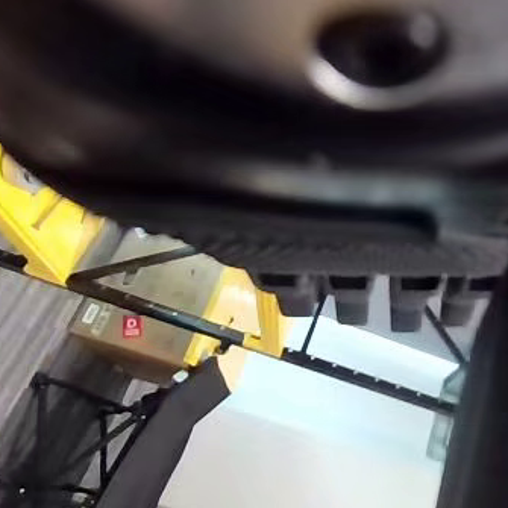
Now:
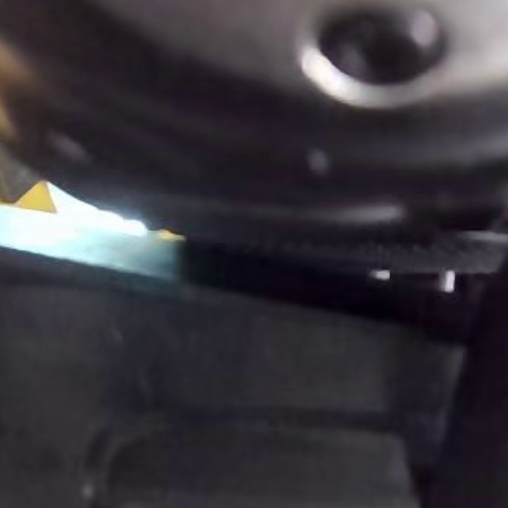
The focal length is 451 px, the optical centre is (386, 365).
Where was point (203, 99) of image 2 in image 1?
on the gripper
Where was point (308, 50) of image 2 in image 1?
moved
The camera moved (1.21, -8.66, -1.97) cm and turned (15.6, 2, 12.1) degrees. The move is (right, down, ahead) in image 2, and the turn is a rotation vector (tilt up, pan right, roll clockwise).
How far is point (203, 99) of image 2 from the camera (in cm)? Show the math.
Match in image 1: it moves with the camera, so can't triangulate
Estimated depth ≈ 4.4 cm
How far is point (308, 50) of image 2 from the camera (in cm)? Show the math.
Match in image 1: it moved, so can't triangulate
Estimated depth ≈ 4.1 cm
